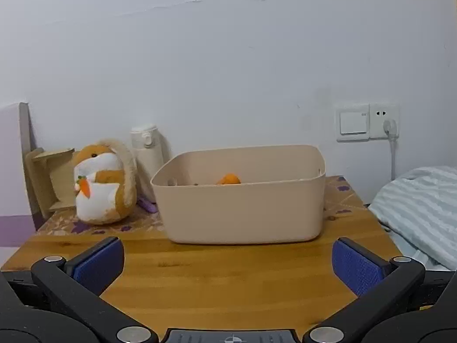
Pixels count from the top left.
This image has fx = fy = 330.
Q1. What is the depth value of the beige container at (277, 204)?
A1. Roughly 19.5 inches.

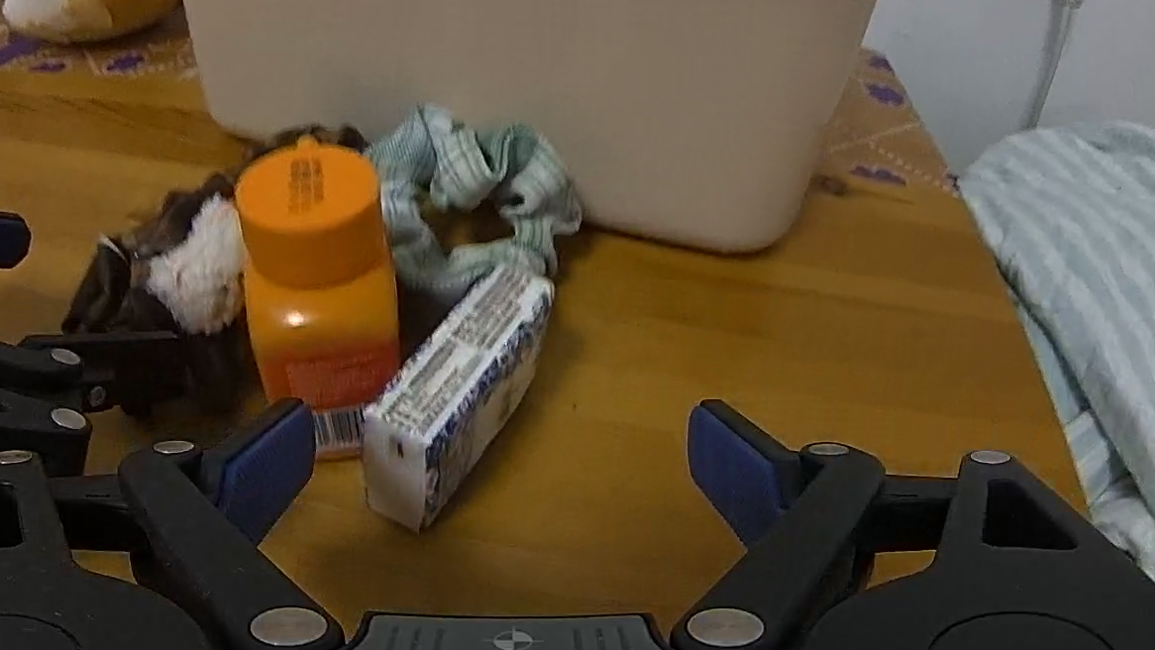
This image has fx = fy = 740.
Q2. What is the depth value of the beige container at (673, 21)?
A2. Roughly 8.7 inches.

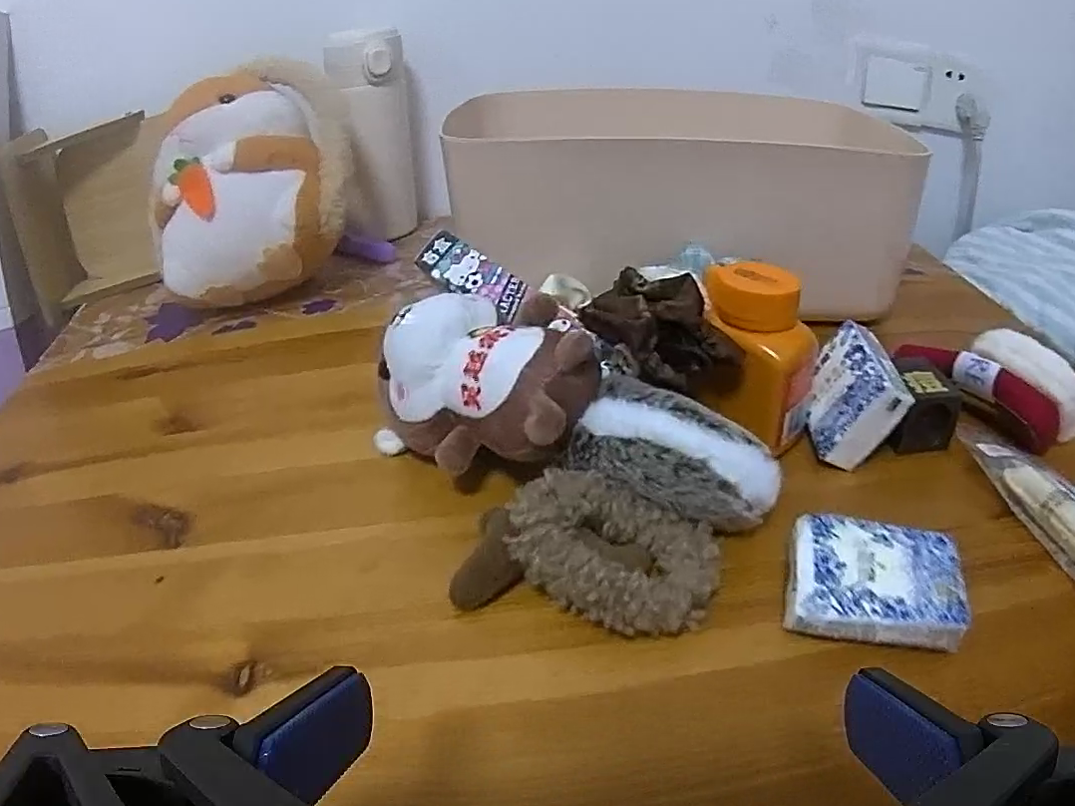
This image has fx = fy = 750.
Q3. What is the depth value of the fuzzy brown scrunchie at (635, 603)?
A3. Roughly 9.6 inches.

